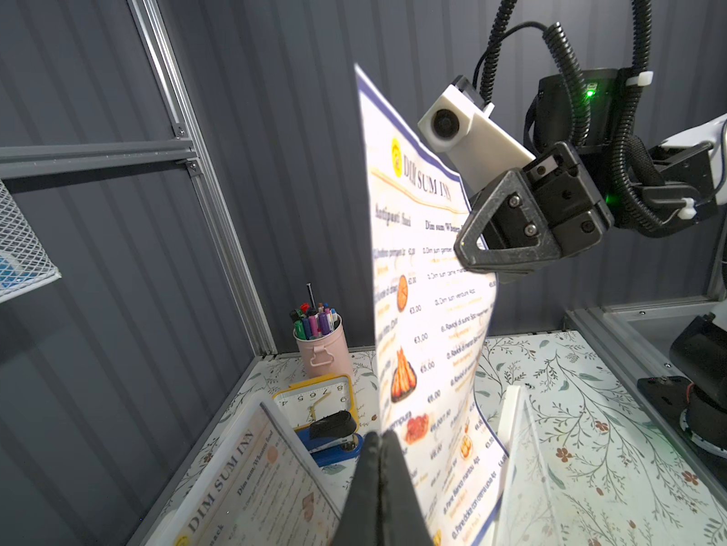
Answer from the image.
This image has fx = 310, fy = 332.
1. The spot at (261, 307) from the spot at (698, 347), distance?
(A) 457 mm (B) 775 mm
B
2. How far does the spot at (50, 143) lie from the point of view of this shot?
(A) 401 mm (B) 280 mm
A
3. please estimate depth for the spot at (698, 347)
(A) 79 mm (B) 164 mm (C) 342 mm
C
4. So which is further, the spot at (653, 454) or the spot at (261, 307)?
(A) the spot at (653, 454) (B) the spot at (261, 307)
B
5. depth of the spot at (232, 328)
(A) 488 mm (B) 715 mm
B
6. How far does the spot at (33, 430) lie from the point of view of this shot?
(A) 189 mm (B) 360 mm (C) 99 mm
B
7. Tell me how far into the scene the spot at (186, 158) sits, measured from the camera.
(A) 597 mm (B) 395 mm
A
